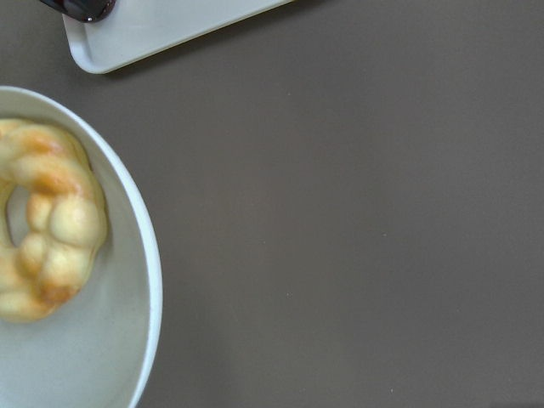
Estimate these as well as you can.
* **viewer distance to the spot at pixel (212, 383) (centimetres):** 41
* **viewer distance to the spot at pixel (367, 320) (centimetres):** 35
* **viewer distance to the spot at pixel (410, 41) (centimetres):** 33
* **viewer distance to the spot at pixel (486, 338) (centimetres):** 33
* **viewer distance to the spot at pixel (422, 212) (centimetres):** 33
